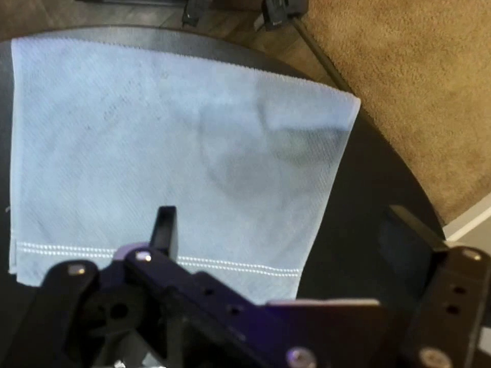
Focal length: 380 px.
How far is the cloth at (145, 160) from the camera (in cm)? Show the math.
True size ≈ 43.2 cm
Edge pixels: (11, 151), (335, 175)
Apparent size = √((335 - 11)² + (175 - 151)²) = 325 px
Depth = focal length × true size / apparent size = 380 × 43.2 / 325 = 50.5 cm
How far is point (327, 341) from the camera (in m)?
0.09
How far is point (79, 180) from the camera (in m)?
0.49
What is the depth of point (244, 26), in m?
1.23
